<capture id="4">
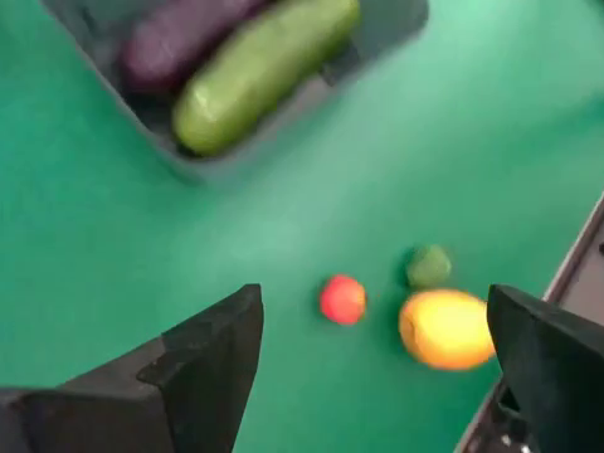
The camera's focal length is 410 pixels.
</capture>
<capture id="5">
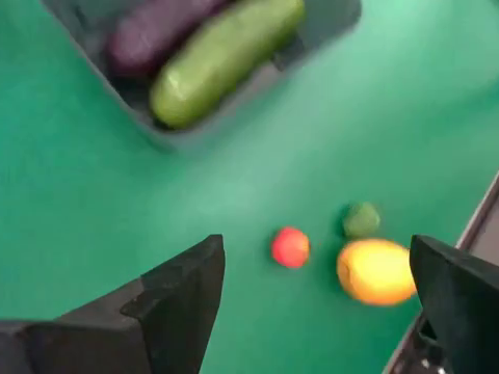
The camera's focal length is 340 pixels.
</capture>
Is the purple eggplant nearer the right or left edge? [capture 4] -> left
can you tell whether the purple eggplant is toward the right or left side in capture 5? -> left
